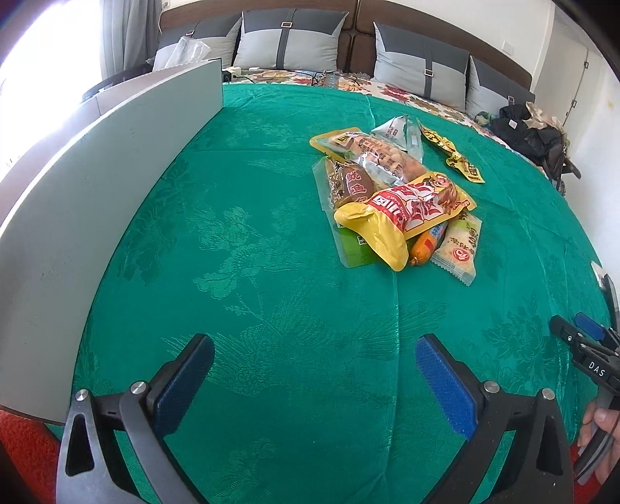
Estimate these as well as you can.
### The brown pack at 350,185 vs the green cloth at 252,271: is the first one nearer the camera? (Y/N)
N

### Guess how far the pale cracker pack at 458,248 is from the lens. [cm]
17.4

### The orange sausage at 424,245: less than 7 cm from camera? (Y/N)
N

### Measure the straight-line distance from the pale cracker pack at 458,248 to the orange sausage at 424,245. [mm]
37

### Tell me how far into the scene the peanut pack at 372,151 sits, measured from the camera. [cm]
23.0

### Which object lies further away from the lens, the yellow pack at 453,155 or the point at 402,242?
yellow pack at 453,155

